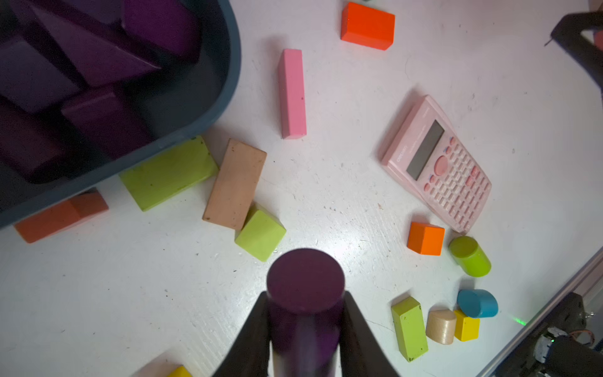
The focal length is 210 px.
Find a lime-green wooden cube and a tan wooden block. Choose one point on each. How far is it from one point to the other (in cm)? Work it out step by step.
Lime-green wooden cube: pixel (261, 233), depth: about 16.1 cm
Tan wooden block: pixel (234, 184), depth: about 15.2 cm
Offset across the image: about 3.9 cm
Depth offset = 16.1 - 15.2 = 0.9 cm
Total distance = sqrt(offset across the image^2 + depth offset^2) = sqrt(3.9^2 + 0.9^2) = 4.0 cm
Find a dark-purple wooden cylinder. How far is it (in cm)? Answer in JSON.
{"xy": [305, 283], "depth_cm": 7.2}
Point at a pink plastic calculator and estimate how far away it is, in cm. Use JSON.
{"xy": [437, 163], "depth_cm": 22.1}
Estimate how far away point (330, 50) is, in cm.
19.2
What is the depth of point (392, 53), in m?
0.21
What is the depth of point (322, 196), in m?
0.20
